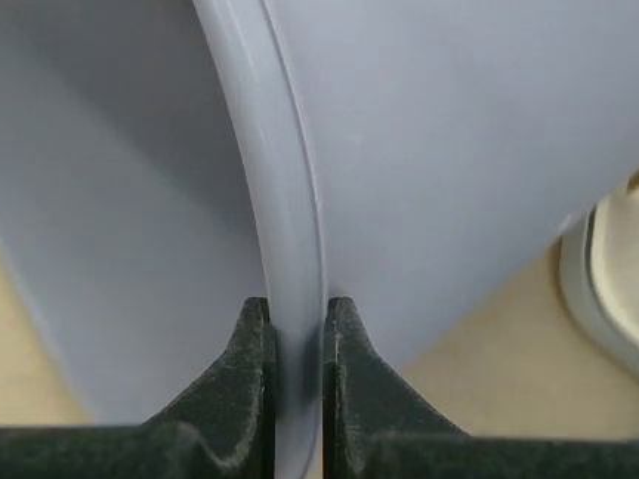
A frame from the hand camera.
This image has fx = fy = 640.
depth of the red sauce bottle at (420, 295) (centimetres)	red sauce bottle not found
depth to the container at (468, 73) (centimetres)	13.5
depth to pixel (122, 342) (centimetres)	25.0
